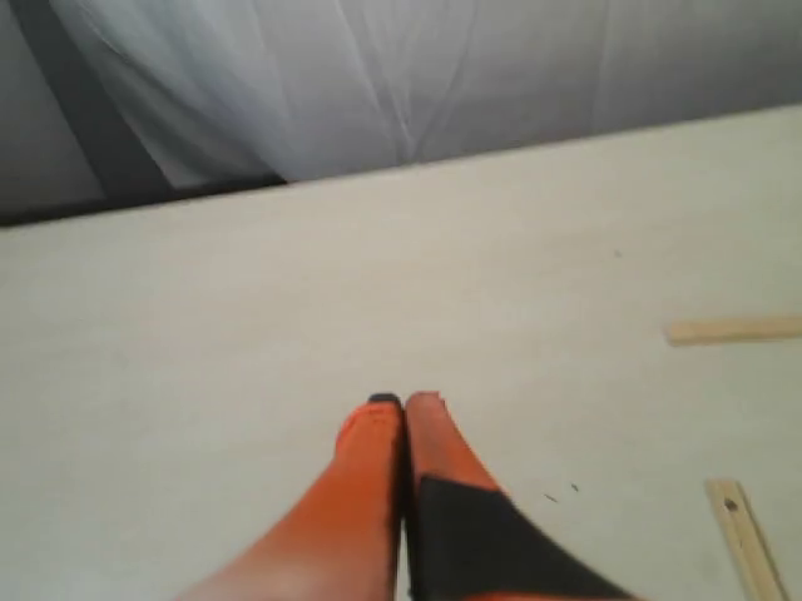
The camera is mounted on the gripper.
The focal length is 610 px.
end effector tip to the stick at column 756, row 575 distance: 34.7 cm
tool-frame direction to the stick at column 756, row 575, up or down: down
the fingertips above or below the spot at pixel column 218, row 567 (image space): above
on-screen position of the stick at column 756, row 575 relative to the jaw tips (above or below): below
